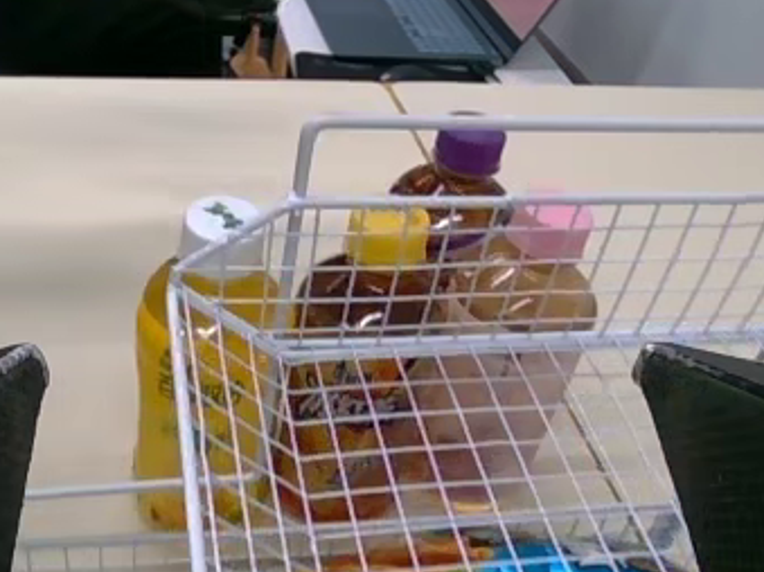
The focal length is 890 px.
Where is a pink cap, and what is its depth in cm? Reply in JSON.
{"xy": [564, 235], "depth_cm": 33.0}
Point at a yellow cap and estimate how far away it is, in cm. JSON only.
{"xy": [384, 239], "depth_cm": 32.0}
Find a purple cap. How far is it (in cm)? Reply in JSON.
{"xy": [469, 152], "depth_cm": 29.5}
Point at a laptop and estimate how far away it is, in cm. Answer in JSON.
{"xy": [465, 5], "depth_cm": 115.3}
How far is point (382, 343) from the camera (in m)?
0.28
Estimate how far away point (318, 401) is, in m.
0.33
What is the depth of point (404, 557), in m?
0.33
